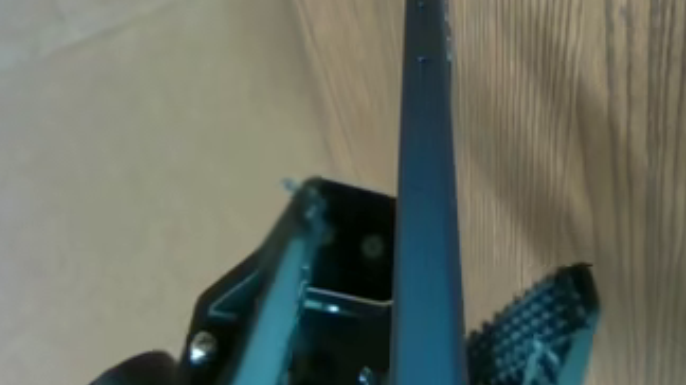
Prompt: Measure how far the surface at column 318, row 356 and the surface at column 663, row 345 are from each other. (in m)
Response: 0.252

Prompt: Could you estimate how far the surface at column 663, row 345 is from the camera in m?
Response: 0.368

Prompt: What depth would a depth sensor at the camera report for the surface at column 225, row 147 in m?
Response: 0.548

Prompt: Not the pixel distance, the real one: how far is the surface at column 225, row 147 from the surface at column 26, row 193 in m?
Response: 0.138

